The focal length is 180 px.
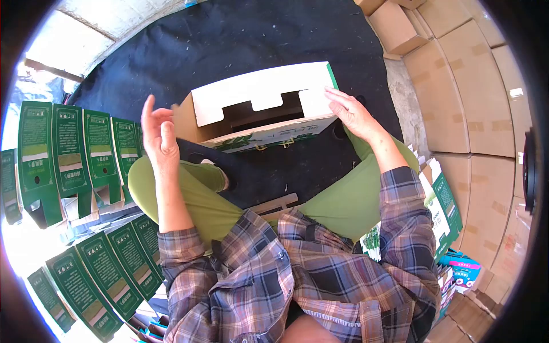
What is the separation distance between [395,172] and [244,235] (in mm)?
351

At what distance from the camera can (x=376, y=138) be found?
277mm

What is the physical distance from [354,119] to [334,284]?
0.28m

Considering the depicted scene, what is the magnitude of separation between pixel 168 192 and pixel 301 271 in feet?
0.80

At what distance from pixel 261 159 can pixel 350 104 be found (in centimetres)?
46.0

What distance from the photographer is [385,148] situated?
270 mm

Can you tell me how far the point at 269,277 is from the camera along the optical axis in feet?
0.73

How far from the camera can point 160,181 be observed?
0.26m

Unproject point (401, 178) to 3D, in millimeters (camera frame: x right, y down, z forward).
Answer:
(242, 15, 254)

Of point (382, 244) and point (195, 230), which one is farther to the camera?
point (195, 230)

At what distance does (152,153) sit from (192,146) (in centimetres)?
48.9

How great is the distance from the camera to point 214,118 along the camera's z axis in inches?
14.97

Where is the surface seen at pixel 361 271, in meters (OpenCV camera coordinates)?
(0.136, 0.151, 0.203)

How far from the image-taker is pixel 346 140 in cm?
67.6

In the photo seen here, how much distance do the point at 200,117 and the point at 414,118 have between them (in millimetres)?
1032

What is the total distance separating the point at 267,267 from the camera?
0.24 metres

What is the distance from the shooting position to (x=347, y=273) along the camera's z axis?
0.21 m

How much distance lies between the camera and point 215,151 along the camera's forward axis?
712 mm

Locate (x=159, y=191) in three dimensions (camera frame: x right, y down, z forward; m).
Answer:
(-0.194, 0.036, 0.263)
